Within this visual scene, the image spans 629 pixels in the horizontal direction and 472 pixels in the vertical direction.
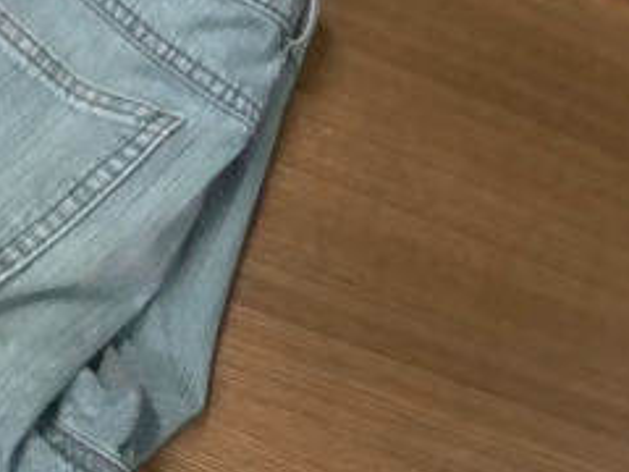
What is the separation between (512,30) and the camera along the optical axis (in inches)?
17.17

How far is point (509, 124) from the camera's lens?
41.5 cm

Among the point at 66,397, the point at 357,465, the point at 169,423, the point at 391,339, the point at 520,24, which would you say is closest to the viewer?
the point at 66,397

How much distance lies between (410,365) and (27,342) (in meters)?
0.159

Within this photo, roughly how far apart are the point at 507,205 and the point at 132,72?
180 mm

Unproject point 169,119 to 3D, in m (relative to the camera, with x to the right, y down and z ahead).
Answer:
(-0.056, -0.045, 0.325)

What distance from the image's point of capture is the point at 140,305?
1.028 ft

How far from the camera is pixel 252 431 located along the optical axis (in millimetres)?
330

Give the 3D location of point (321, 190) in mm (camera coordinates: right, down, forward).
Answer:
(2, -20, 376)

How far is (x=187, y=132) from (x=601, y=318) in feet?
0.671

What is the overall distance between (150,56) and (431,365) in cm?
17.1

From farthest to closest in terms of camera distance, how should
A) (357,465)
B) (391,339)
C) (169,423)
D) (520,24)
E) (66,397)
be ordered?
(520,24) > (391,339) > (357,465) > (169,423) > (66,397)

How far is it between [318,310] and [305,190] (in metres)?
0.055

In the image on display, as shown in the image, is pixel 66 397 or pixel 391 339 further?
pixel 391 339

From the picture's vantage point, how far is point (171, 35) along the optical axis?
33.2 centimetres

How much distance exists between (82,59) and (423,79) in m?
0.162

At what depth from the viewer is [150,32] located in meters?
0.334

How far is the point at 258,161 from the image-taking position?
1.173ft

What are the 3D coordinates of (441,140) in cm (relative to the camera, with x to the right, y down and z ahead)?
(5.8, -4.4, 40.2)

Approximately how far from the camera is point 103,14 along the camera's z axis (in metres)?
0.338

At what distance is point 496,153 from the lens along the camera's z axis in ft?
1.338

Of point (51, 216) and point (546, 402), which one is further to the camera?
point (546, 402)

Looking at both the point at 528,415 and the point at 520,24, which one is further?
the point at 520,24
